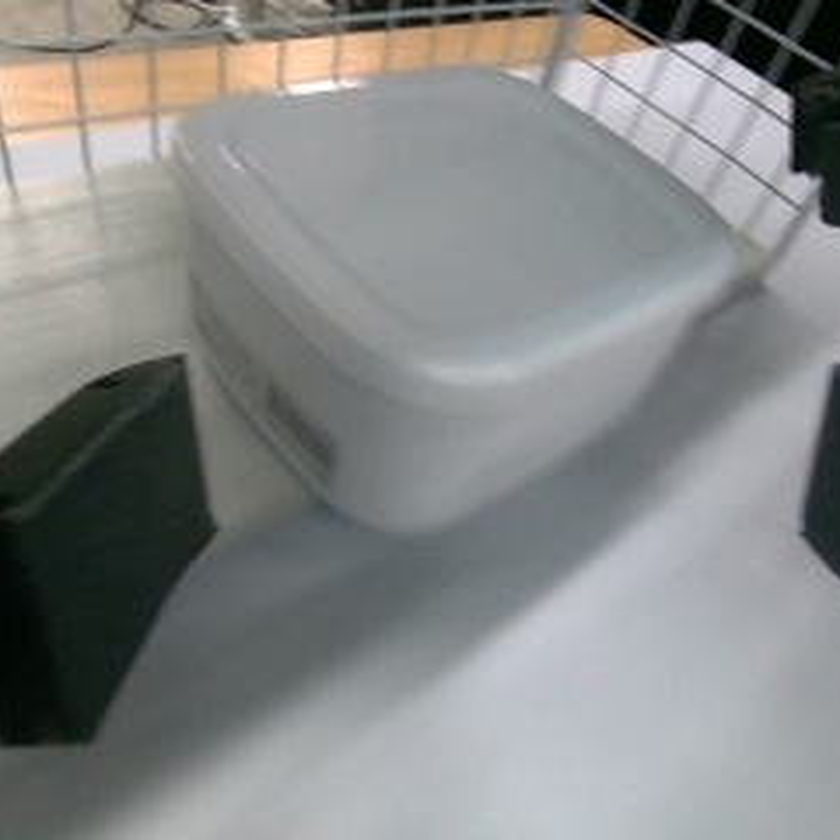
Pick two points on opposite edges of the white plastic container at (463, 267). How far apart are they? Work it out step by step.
Physical span ≈ 13.4 cm
Edges: (206, 332), (736, 256)
Span in the image = √((736 − 206)² + (332 − 256)²) = 535 px
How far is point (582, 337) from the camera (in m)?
0.157
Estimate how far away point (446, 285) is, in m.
0.159
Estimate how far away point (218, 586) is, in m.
0.188
